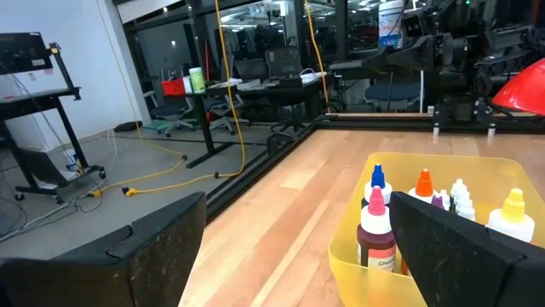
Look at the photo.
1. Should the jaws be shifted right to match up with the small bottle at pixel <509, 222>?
Yes
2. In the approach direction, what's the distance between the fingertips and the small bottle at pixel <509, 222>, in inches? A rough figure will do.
Approximately 3 in
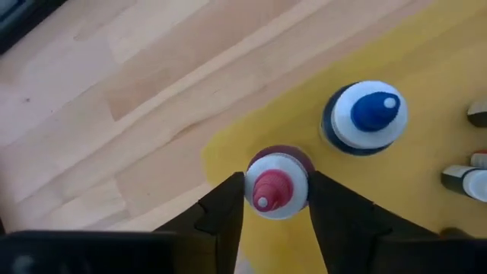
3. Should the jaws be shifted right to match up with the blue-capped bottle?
Yes
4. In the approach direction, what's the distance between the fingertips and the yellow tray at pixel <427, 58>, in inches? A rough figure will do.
Approximately 4 in
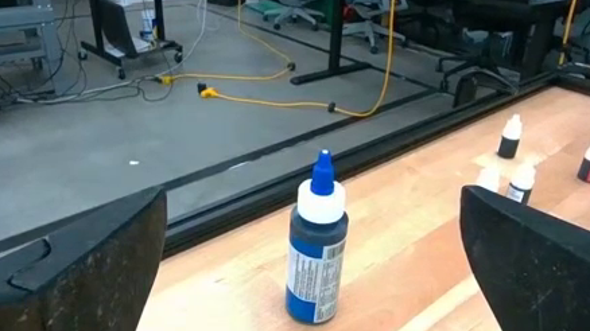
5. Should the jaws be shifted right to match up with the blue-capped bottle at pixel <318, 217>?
Yes
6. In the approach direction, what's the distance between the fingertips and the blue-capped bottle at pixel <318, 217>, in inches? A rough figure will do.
Approximately 5 in
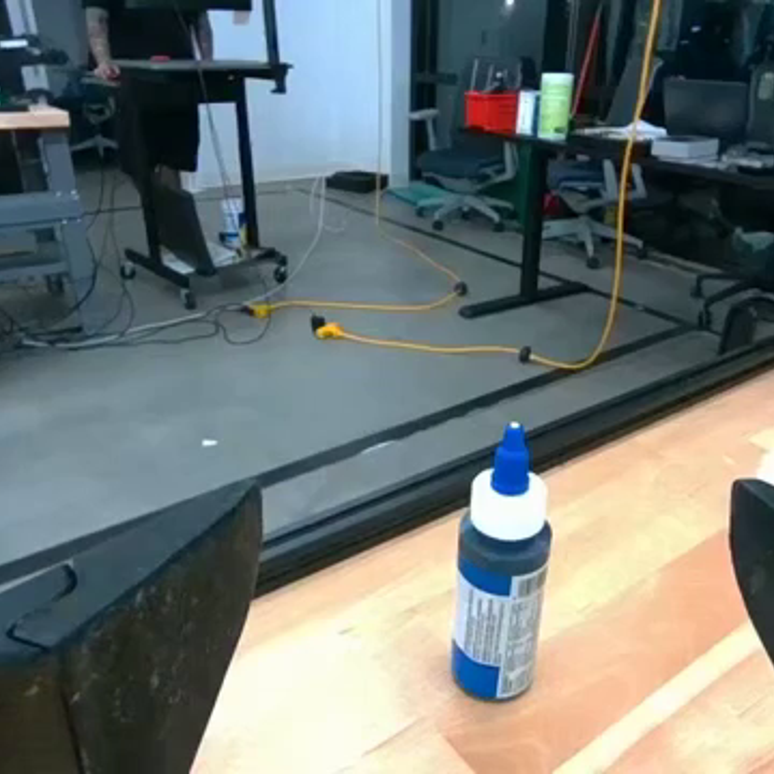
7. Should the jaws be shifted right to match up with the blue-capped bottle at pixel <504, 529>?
Yes
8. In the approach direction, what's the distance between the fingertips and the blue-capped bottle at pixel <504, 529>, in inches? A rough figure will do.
Approximately 5 in
